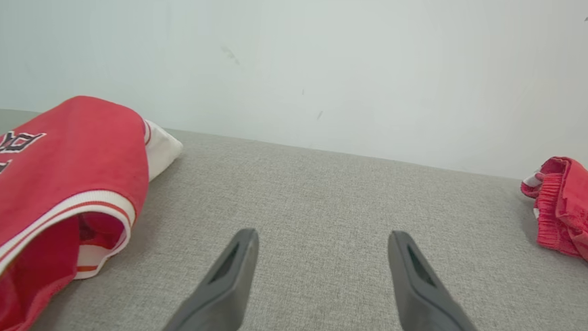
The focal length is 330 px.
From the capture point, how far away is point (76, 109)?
0.862 ft

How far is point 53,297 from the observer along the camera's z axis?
19.5 centimetres

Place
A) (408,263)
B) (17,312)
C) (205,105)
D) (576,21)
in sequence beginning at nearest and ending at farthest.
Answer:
(408,263) → (17,312) → (576,21) → (205,105)

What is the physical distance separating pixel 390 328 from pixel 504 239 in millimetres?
155

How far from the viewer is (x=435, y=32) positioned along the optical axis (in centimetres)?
52.5

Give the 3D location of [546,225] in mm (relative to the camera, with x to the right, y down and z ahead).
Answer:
(209, 47, 248)

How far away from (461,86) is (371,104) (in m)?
0.15

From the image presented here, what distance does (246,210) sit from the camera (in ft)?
0.91

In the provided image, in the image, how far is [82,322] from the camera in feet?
0.59

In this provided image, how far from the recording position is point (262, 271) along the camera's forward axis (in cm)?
21.5

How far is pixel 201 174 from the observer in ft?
1.09

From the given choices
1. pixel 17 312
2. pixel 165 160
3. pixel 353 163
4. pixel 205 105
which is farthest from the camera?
pixel 205 105

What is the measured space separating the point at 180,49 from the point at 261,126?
7.32 inches

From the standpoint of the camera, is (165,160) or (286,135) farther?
(286,135)

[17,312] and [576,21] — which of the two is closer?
[17,312]

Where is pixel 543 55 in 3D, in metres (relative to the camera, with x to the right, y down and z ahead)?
(0.385, -0.173, 0.497)

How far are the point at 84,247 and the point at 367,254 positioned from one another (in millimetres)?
185

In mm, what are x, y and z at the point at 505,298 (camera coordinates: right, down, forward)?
(144, 89, 200)

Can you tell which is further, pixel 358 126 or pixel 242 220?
pixel 358 126

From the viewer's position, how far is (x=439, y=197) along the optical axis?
0.33 m

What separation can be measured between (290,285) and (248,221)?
7.5cm

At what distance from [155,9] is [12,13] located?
297 millimetres

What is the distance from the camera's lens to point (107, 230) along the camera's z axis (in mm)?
213
